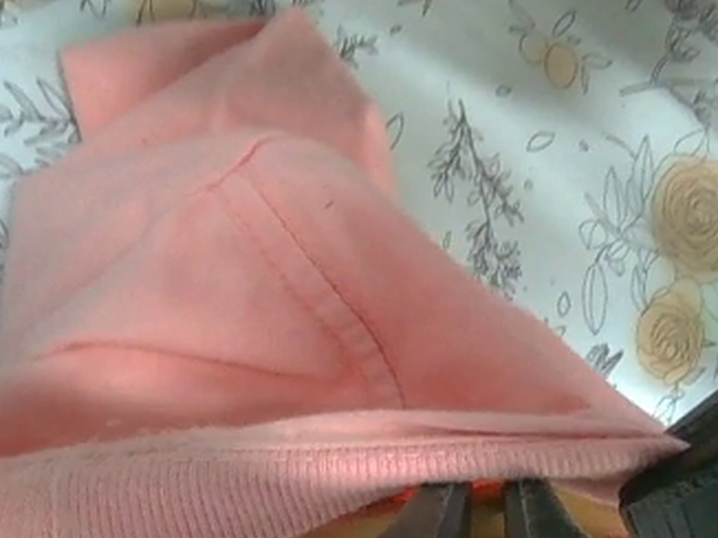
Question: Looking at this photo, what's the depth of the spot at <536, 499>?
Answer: It's about 11.5 cm away.

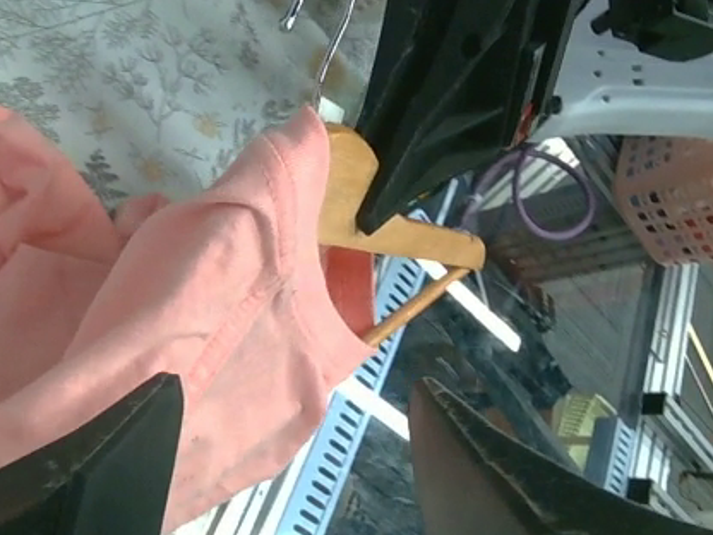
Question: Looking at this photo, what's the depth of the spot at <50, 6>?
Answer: It's about 40.5 cm away.

